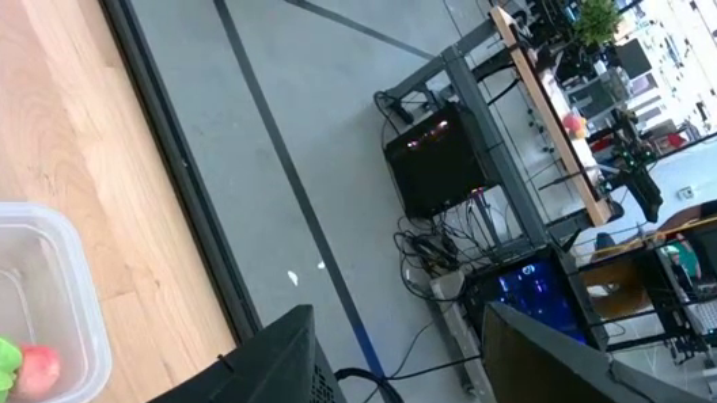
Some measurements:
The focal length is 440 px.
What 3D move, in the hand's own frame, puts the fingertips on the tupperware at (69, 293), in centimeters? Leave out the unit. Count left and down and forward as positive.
18.0, 6.1, 13.6

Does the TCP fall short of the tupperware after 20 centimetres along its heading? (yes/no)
No.

